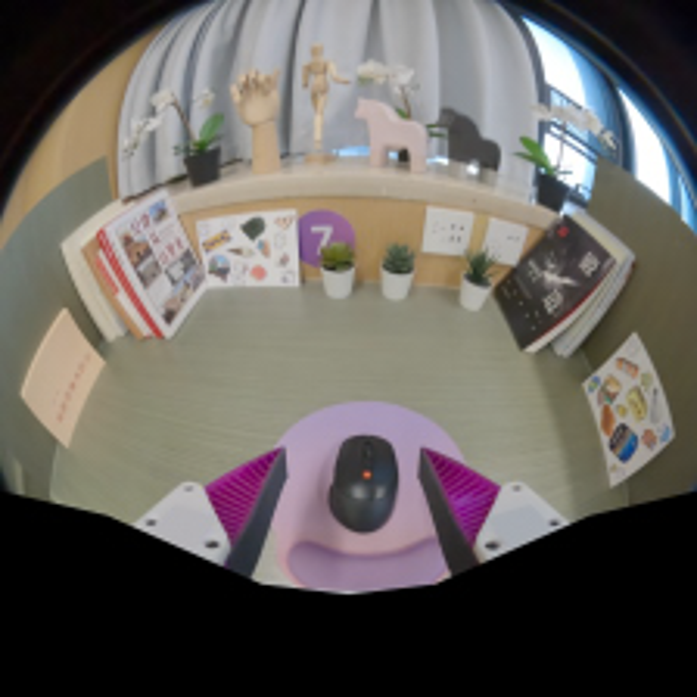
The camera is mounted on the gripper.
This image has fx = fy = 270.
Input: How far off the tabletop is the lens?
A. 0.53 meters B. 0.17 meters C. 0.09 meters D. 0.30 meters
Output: D
